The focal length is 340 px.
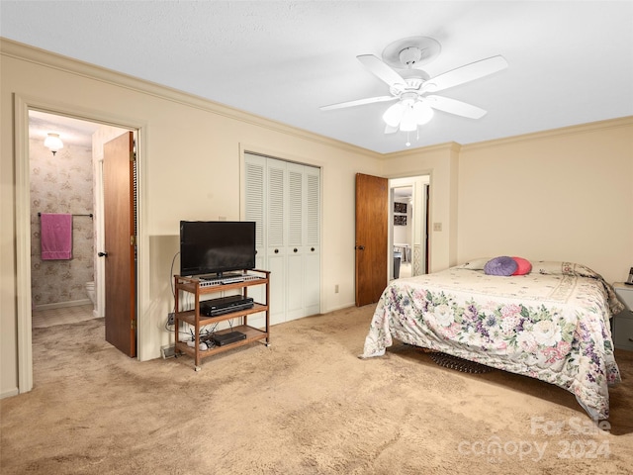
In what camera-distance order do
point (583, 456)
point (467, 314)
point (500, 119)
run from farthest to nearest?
point (500, 119)
point (467, 314)
point (583, 456)

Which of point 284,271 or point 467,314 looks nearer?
point 467,314

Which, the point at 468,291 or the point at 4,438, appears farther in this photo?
the point at 468,291

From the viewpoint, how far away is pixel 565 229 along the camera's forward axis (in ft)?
13.1

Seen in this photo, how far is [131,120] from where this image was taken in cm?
283

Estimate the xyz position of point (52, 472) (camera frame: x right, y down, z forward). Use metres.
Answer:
(-1.26, 1.12, 1.61)

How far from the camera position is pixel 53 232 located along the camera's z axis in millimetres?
4879

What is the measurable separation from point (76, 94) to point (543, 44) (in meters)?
3.31

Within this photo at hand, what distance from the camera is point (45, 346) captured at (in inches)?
130

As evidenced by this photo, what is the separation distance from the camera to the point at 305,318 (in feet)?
14.4

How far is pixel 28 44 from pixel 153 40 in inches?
34.7

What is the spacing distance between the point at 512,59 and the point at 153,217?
122 inches

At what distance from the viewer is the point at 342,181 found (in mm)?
4852

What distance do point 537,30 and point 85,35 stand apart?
2.84 meters

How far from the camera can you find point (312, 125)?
400 centimetres

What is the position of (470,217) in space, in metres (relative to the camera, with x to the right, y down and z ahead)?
(2.17, -0.29, 4.79)

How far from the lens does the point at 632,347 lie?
10.8ft

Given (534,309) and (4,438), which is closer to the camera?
(4,438)

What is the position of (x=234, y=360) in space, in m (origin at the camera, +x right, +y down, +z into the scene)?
(-0.72, 1.08, 2.97)

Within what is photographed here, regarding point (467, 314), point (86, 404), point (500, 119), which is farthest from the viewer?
point (500, 119)

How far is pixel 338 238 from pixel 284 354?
6.92 ft

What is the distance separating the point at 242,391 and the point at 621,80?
3.84m

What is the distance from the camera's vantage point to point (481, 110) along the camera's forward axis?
240 centimetres
